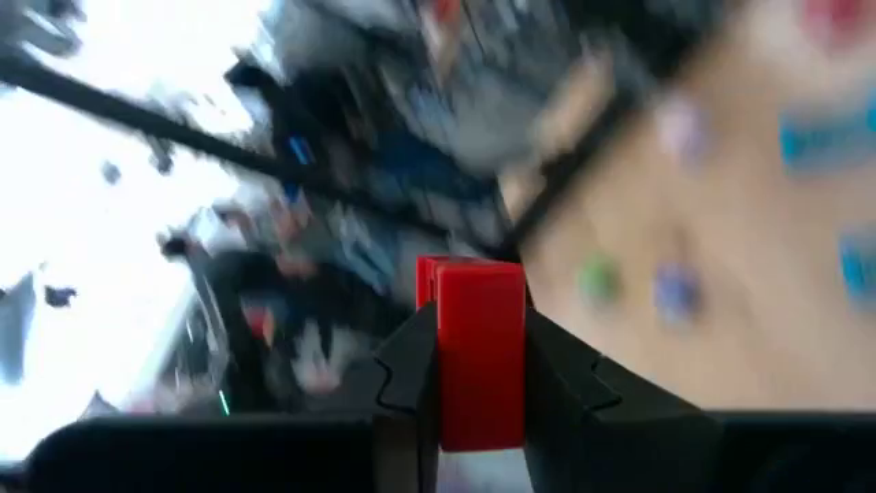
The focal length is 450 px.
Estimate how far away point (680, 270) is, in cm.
40.7
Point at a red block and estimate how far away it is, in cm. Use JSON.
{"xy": [475, 288], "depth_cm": 8.1}
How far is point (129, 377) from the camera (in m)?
1.612
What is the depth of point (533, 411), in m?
0.084
